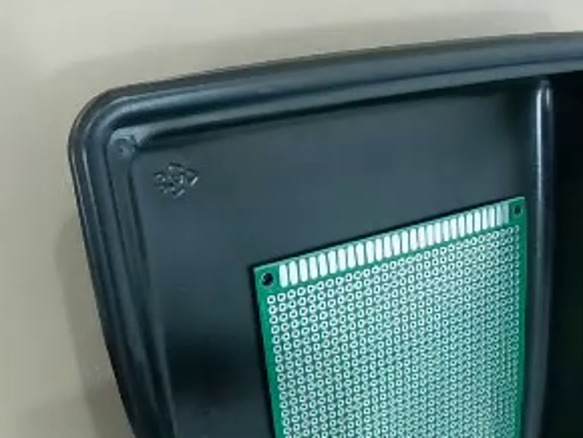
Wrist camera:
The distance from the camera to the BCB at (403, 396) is 18 cm.
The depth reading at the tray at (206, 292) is 15 cm.
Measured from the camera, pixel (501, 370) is 19 cm away.
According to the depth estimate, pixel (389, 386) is 18 cm from the camera.
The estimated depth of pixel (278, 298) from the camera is 16 cm.
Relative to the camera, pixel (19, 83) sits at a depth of 12 cm.
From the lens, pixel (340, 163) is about 16 cm away.
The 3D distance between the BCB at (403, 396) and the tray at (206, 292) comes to 6 cm.
